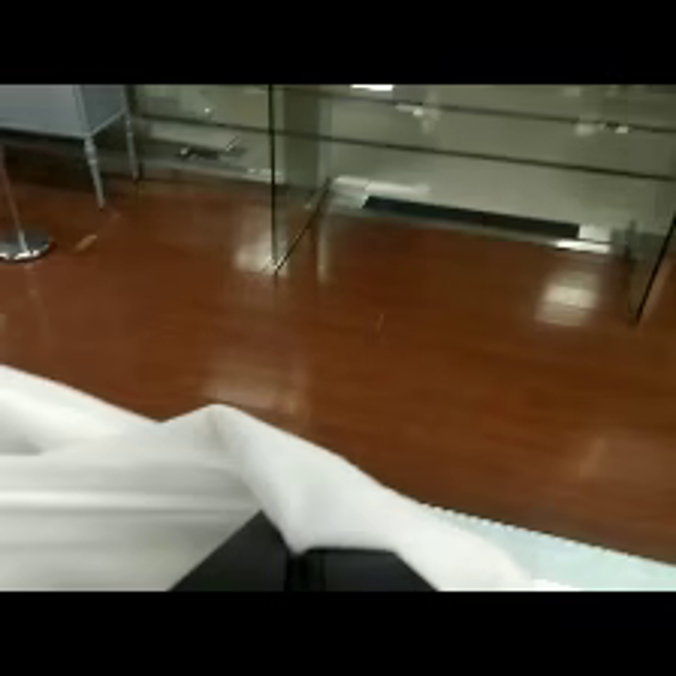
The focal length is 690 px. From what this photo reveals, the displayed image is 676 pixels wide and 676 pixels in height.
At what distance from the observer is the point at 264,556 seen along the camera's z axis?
0.486ft

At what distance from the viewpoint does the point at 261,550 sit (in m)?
0.151
